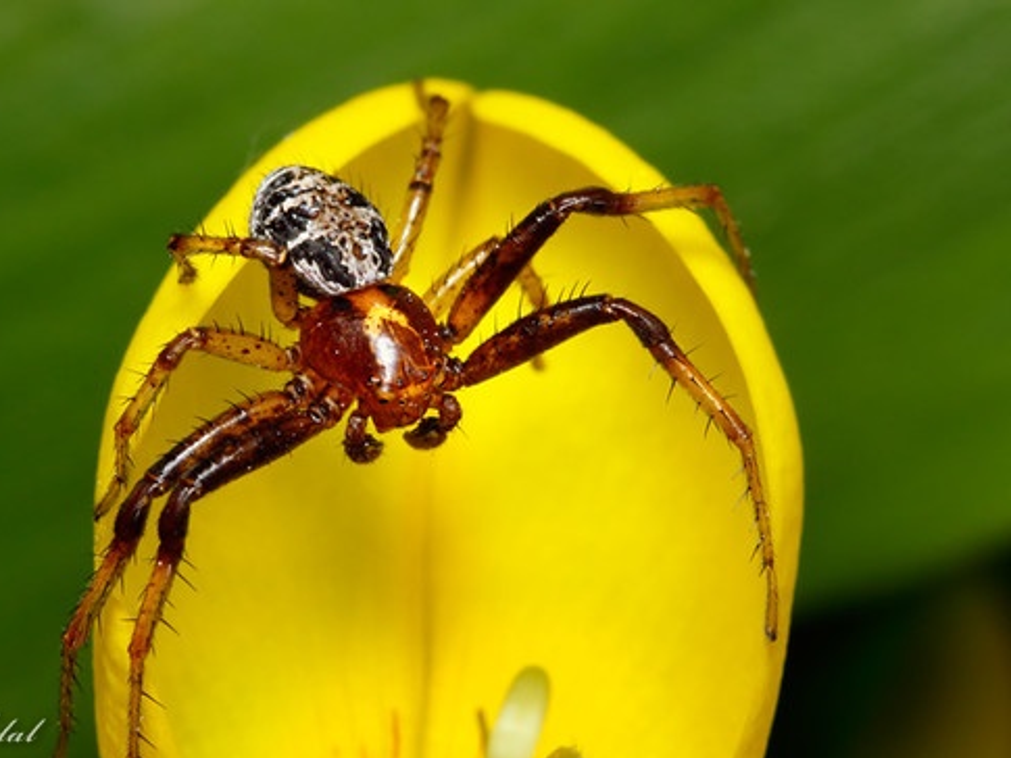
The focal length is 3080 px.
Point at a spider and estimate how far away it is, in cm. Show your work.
Pixel: (359, 367)
Edge pixels: (96, 511), (716, 186)
Apparent size = √((716 - 96)² + (511 - 186)²) = 700 px
Real size ≈ 1.2 cm
Distance = focal length · real size / apparent size = 3080 · 1.2 / 700 = 5.3 cm
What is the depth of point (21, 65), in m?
0.055
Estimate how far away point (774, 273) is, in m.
0.056
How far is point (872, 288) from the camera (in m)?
0.055
